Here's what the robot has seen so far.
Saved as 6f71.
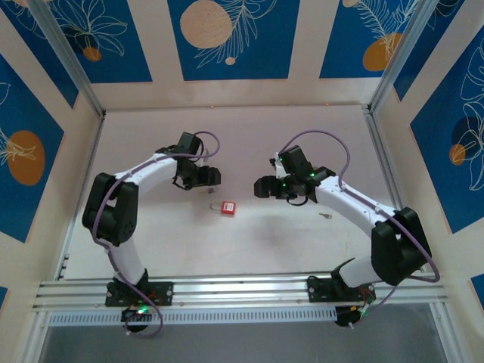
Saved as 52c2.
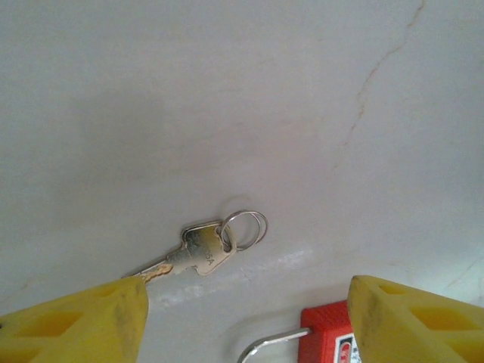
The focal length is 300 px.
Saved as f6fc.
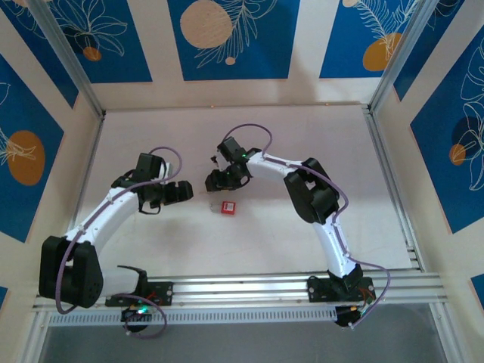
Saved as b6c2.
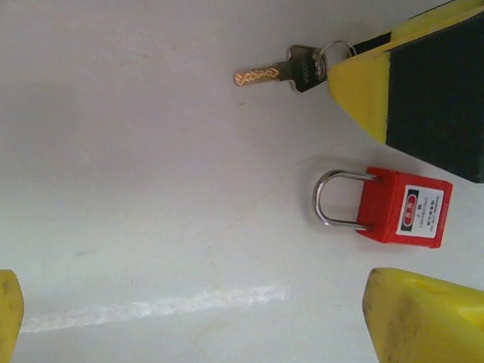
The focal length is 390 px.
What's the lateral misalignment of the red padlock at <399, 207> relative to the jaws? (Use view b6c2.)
Just about 110 mm right.
